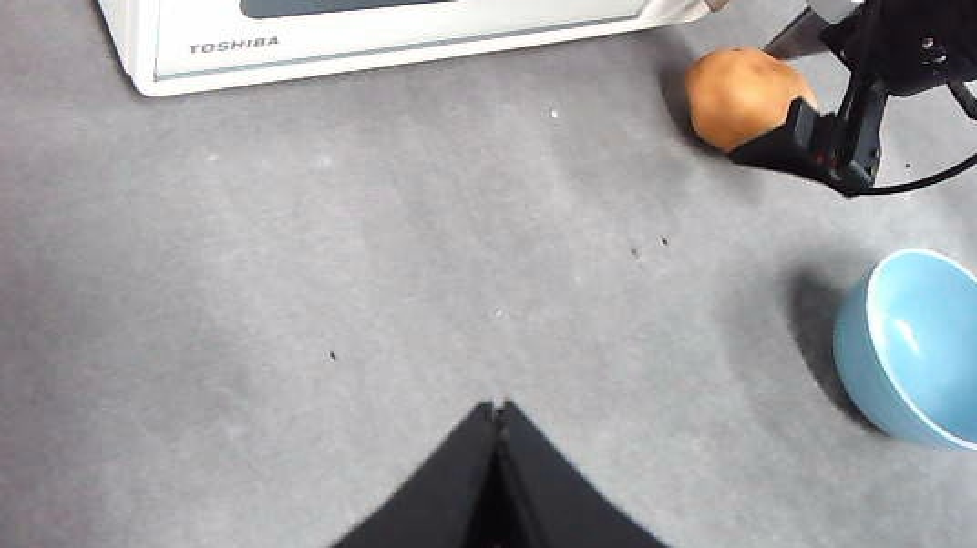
**Question:** Assuming grippers parked at each side edge of the image and the closer one picks things up, will the left gripper pick up the orange-brown potato?
**Answer:** No

**Question:** If only the gripper can be moved, which way, right or left, should it go in the camera image to line up with the orange-brown potato?
**Answer:** Right

